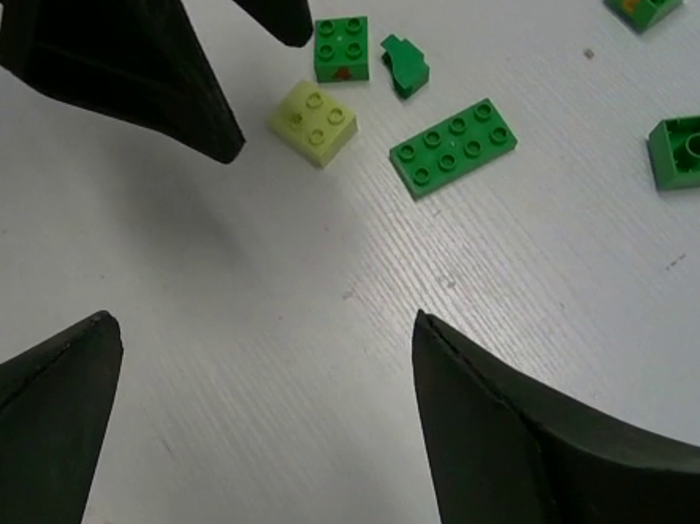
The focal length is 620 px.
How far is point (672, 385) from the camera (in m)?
0.306
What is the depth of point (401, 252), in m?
0.345
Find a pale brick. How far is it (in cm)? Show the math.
Position in the image: (315, 122)
Opposite edges: (282, 98), (343, 146)
Size in pixels = sqrt((343 - 282)^2 + (146 - 98)^2) = 78 px
Actual size ≈ 4.5 cm
Depth = focal length * actual size / size in pixels = 620 * 4.5 / 78 = 35.8 cm
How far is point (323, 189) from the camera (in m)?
0.362
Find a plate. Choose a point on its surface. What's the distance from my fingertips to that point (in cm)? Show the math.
Where the fingertips would meet: pixel (265, 328), depth ≈ 14.9 cm
Plate: pixel (453, 151), depth ≈ 34.5 cm
Ahead = object depth - fingertip depth = 34.5 - 14.9 = 19.6 cm
Right of the fingertips ≈ 9.6 cm
Down from the fingertips ≈ -7.7 cm
Total distance = sqrt(ahead^2 + right^2 + down^2) = sqrt(19.6^2 + 9.6^2 + (-7.7)^2) = 23.1 cm
